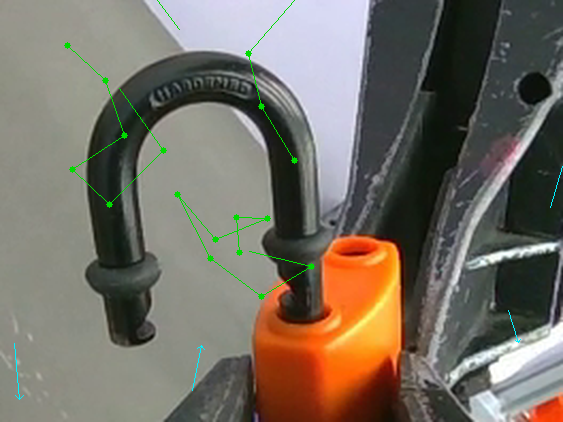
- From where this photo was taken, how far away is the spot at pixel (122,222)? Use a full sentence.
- Relative to the camera, the spot at pixel (122,222) sits at a depth of 0.111 m.
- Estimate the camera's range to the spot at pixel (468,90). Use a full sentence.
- The distance from the camera to the spot at pixel (468,90) comes out to 0.208 m.
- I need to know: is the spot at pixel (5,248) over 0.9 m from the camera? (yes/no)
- No.
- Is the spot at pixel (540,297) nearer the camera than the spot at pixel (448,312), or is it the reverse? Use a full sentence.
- Of the spot at pixel (540,297) and the spot at pixel (448,312), the camera is closer to the spot at pixel (448,312).
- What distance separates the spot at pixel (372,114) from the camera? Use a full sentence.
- The spot at pixel (372,114) has a depth from the camera of 0.199 m.
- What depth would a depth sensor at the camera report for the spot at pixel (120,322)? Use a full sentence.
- The spot at pixel (120,322) is at a depth of 0.116 m.
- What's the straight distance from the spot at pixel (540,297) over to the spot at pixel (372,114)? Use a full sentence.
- Measured in 3D, the distance from the spot at pixel (540,297) to the spot at pixel (372,114) is 0.065 m.
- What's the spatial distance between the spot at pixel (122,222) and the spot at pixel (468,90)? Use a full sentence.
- Measured point to point, the spot at pixel (122,222) and the spot at pixel (468,90) are 0.122 m apart.
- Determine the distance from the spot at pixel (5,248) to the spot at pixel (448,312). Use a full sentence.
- A string stretched from the spot at pixel (5,248) to the spot at pixel (448,312) would measure 0.365 m.
